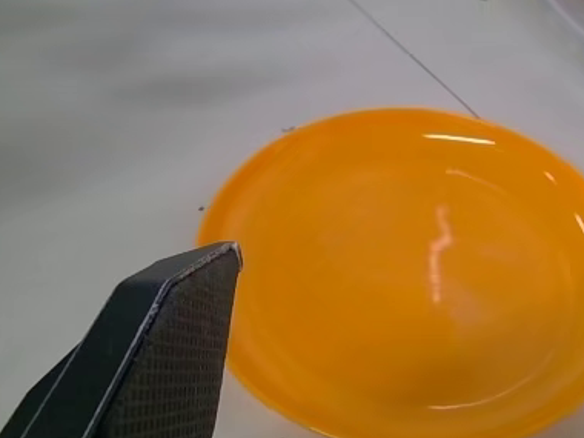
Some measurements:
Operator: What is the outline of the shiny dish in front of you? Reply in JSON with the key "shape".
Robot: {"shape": "round"}
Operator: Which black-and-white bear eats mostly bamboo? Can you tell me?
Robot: The giant panda
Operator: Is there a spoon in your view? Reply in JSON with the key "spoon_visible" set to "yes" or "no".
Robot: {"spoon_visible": "no"}
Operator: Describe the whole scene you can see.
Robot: An empty, glossy orange plate sits on a pale surface, with light reflecting off it. A dark gripper finger with a textured pad reaches in from the lower left. A thin dark line runs across the surface near the top right.
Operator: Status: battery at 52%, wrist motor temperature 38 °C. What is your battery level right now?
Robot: 52%
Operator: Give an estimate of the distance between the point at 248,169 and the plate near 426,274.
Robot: approx. 10.8 centimeters
